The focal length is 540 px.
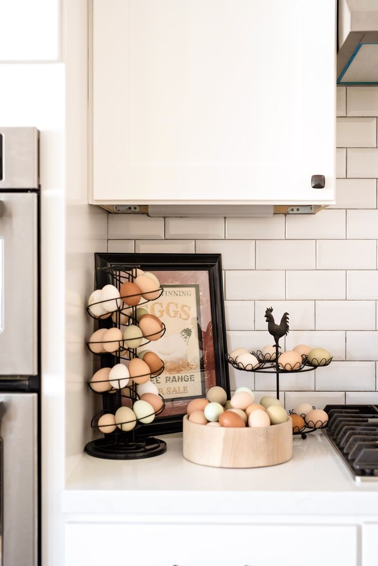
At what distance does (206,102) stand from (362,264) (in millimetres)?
715

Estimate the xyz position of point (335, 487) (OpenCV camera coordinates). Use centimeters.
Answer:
(30, 42, 110)

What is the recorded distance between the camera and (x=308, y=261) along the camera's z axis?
5.52ft

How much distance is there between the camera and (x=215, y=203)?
1373mm

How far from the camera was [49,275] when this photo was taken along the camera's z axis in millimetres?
1126

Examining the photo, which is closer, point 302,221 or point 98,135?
point 98,135

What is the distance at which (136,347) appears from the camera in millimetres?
1361

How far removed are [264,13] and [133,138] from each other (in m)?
0.45

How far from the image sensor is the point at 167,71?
4.44 feet

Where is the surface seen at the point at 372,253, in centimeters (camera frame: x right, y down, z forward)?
(57, -9, 168)

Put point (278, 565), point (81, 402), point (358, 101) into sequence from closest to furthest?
point (278, 565) < point (81, 402) < point (358, 101)

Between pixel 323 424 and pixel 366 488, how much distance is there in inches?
13.6

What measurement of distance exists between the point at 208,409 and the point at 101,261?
0.52 meters

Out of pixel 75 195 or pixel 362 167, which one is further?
pixel 362 167

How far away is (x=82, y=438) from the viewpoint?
1.32 m

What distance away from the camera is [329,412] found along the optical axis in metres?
1.57

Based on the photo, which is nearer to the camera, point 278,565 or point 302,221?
point 278,565

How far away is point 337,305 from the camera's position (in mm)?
1683

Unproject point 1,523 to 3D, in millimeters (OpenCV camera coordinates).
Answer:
(-379, 486, 1087)

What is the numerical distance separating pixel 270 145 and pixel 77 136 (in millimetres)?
480

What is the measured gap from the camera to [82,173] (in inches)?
51.3

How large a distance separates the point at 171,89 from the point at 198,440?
0.86 meters

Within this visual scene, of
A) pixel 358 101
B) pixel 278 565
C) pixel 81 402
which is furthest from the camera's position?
pixel 358 101
